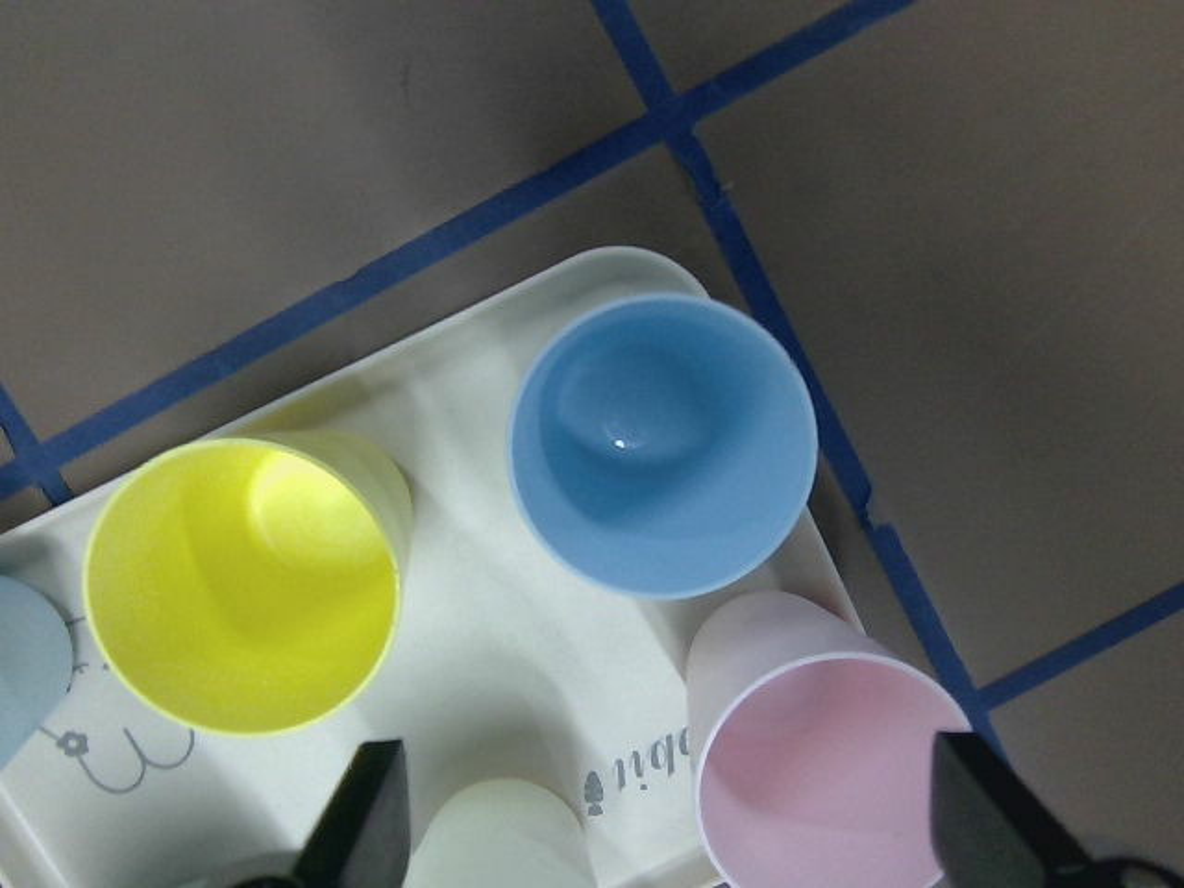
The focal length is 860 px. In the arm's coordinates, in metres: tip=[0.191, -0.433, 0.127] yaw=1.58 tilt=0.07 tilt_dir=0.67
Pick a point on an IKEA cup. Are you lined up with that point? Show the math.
IKEA cup: at (816, 726)
Where the gripper would land: (618, 556)
Offset right in the image ≈ 0.066 m
Offset up in the image ≈ -0.059 m
Image right, in the arm's axes = (cos(yaw), sin(yaw)) = (cos(1.58), sin(1.58)) = (-0.009, 1.000)
Image up, in the arm's axes = (-sin(yaw), cos(yaw)) = (-1.000, -0.009)
Move = offset right × image right + offset up × image up = 0.066 × (-0.009, 1.000) + (-0.059) × (-1.000, -0.009) = (0.058, 0.067) m
Goal = tip + move = (0.191, -0.433) + (0.058, 0.067) = (0.249, -0.366) m
Distance to move = √(0.058² + 0.067²) = 0.089 m
Lined up (within 0.02 m)? 0.089 ≥ 0.02, so no
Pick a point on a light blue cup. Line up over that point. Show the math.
Light blue cup: at (663, 433)
Where the gripper would land: (618, 556)
Offset right in the image ≈ 0.013 m
Offset up in the image ≈ 0.043 m
Image right, in the arm's axes = (cos(yaw), sin(yaw)) = (cos(1.58), sin(1.58)) = (-0.009, 1.000)
Image up, in the arm's axes = (-sin(yaw), cos(yaw)) = (-1.000, -0.009)
Move = offset right × image right + offset up × image up = 0.013 × (-0.009, 1.000) + 0.043 × (-1.000, -0.009) = (-0.043, 0.013) m
Goal = tip + move = (0.191, -0.433) + (-0.043, 0.013) = (0.148, -0.420) m
Distance to move = √((-0.043)² + 0.013²) = 0.045 m
Lined up before the move (within 0.02 m)? 0.045 ≥ 0.02, so no
